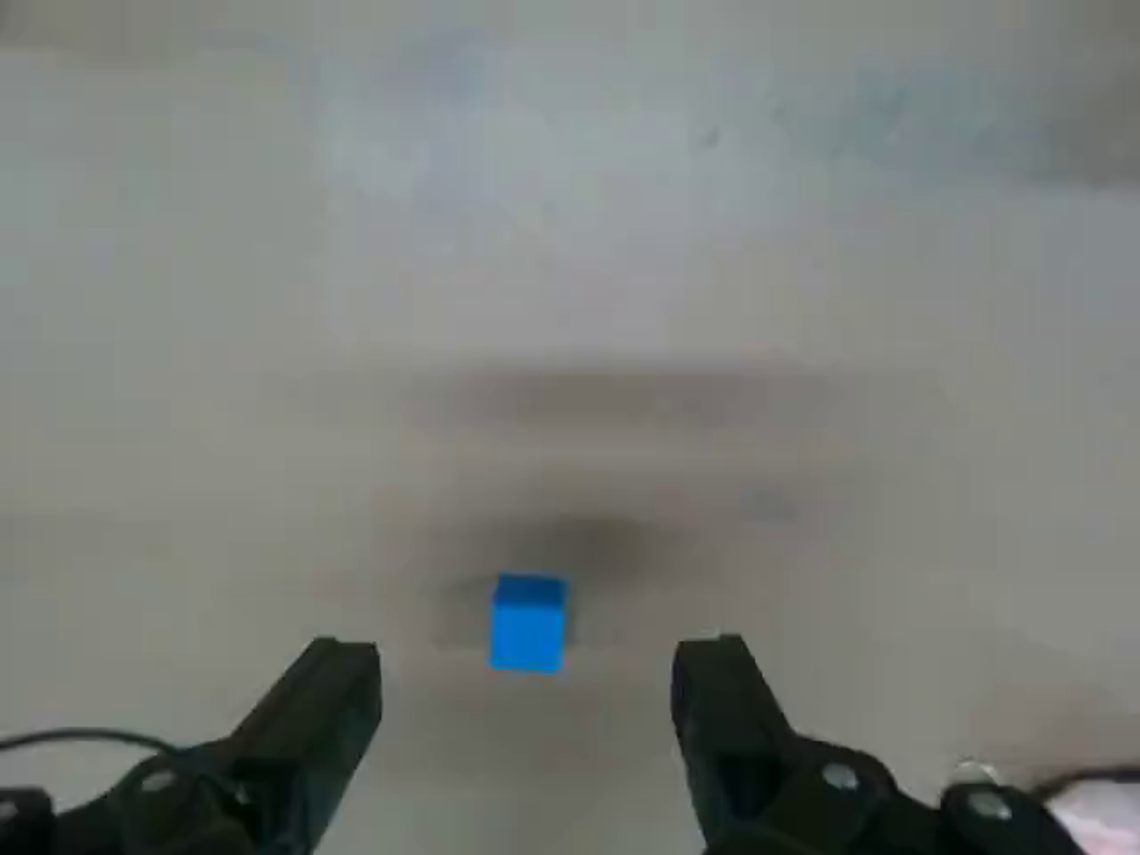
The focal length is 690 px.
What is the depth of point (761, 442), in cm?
34.9
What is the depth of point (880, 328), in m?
0.335
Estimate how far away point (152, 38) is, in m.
0.307
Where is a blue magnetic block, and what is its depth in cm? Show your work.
Position in the image: (528, 622)
Endpoints: (524, 670), (530, 572)
Apparent size = √((530 − 524)² + (670 − 572)²) = 98 px
True size ≈ 5.1 cm
Depth = focal length × true size ÷ apparent size = 690 × 5.1 ÷ 98 = 35.9 cm
